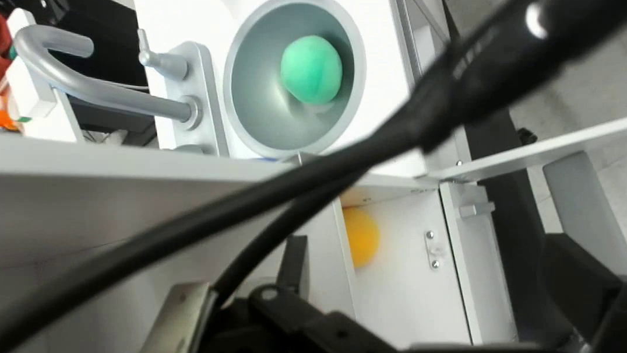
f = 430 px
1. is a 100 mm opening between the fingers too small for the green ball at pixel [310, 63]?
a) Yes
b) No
b
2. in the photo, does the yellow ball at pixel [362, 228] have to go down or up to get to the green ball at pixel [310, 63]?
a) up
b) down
a
